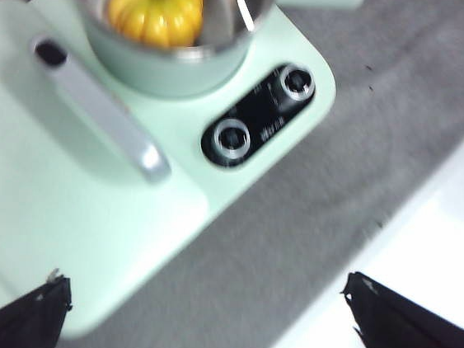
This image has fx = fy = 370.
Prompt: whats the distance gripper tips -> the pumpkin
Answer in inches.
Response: 9.7

